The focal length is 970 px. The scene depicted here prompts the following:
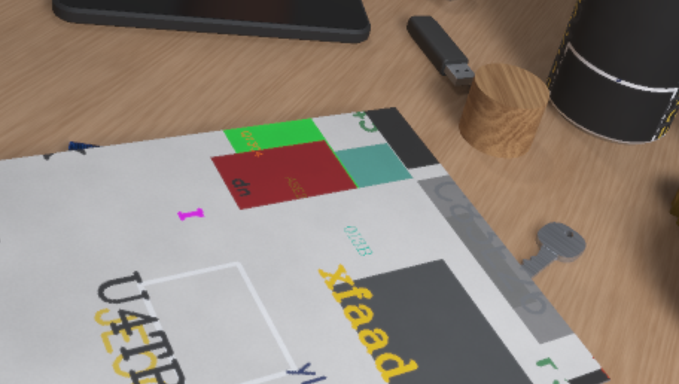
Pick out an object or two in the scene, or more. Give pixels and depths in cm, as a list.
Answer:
- cylinder [504,110]: 41.7 cm
- key [554,247]: 38.8 cm

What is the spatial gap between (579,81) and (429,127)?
0.076 m

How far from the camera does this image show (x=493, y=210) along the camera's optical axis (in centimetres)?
40.4

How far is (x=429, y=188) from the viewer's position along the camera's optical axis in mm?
377

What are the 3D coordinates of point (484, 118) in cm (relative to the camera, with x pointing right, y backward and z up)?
(6.4, -42.4, 3.2)

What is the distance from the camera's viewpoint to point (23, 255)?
31.6cm

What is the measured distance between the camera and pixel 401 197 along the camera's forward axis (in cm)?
37.0

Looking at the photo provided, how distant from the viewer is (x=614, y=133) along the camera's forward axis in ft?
1.480

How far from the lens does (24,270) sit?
31.1cm

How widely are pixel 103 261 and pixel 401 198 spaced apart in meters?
0.111

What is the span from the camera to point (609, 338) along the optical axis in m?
0.359

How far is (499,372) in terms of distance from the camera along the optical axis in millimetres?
312

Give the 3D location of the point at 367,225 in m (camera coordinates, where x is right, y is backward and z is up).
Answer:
(0.010, -0.354, -0.012)
